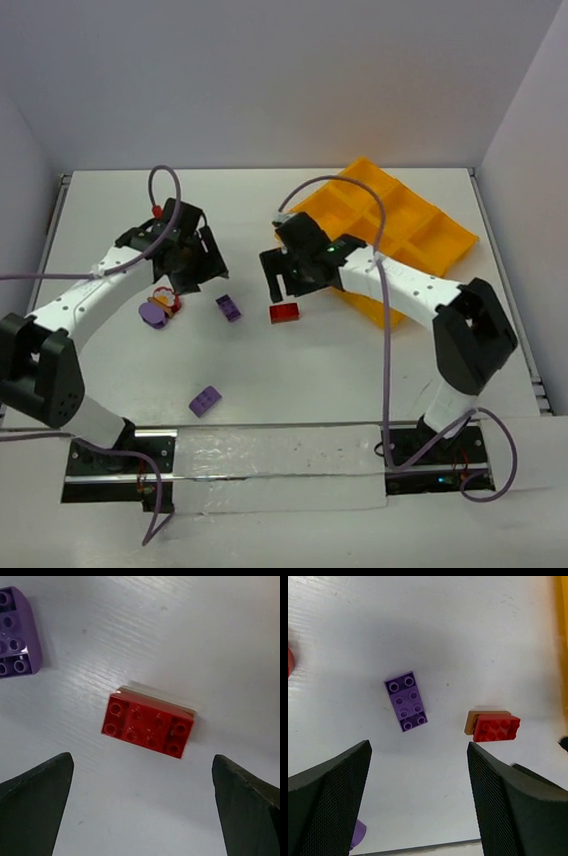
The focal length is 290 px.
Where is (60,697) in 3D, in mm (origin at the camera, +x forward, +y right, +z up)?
(246, -67, 15)

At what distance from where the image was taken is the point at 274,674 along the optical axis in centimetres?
20.7

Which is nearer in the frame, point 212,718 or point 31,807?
point 31,807

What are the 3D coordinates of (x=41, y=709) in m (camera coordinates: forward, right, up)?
(0.253, -0.085, 0.006)

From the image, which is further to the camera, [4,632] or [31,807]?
[4,632]

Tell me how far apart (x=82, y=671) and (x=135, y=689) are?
0.147 ft

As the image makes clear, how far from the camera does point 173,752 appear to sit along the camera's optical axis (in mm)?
208

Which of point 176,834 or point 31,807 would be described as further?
point 176,834

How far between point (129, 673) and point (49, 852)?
145 mm

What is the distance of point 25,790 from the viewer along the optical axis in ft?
0.321

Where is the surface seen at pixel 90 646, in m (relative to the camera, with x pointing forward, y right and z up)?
(0.228, -0.038, 0.054)

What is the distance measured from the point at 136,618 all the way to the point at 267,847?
18.0 cm

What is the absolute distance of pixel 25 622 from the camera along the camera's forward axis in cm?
21.8

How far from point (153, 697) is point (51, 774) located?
12.4 cm

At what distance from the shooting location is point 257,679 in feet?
0.690

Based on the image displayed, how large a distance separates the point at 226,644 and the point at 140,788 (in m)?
0.142

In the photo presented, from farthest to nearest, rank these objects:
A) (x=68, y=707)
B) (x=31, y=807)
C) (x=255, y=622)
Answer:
1. (x=68, y=707)
2. (x=255, y=622)
3. (x=31, y=807)

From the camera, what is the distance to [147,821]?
10.44 inches

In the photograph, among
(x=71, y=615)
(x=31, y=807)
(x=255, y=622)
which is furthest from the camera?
(x=71, y=615)

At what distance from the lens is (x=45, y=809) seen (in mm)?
115

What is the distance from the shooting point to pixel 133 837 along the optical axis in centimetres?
27.3

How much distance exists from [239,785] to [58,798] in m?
0.079

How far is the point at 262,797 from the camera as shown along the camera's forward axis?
8.6cm
